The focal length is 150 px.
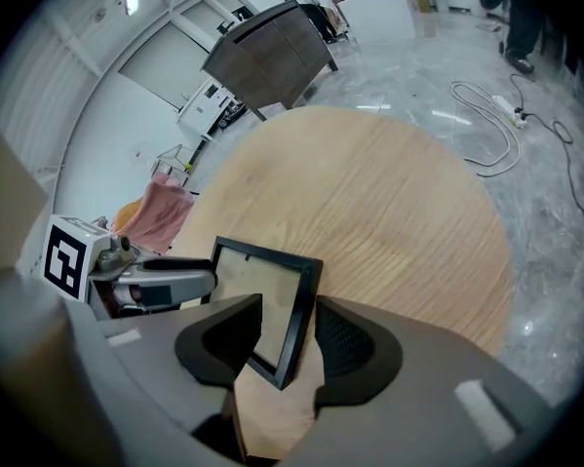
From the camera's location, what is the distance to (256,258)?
154 mm

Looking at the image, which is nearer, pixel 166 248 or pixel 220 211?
pixel 220 211

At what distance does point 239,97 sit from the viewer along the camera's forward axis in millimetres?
893

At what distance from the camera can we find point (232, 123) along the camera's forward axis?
1932mm

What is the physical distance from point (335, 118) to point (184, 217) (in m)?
1.269

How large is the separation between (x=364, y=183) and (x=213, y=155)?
2.496 metres

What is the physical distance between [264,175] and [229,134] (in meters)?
2.306

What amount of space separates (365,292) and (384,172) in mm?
95

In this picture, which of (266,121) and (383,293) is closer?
(383,293)

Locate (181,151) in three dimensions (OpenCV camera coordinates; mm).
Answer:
(-2339, -1725, 2418)

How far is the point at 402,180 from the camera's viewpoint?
0.307ft

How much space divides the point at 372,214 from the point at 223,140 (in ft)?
8.136

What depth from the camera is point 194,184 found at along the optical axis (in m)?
2.056

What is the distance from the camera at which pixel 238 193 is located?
8.62 inches

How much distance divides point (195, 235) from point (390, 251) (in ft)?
1.084

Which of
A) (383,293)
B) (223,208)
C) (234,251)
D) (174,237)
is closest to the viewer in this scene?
(383,293)

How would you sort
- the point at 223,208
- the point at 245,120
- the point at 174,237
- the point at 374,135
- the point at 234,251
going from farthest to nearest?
the point at 245,120 > the point at 174,237 > the point at 223,208 > the point at 234,251 > the point at 374,135

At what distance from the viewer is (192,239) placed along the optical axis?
0.931 feet

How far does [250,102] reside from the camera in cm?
93.8

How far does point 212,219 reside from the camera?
249 mm

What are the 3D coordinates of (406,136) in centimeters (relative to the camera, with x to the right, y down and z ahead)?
(10.2, -8.5, 9.6)

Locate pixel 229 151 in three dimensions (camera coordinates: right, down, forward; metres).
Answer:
(-0.749, -0.982, 1.542)
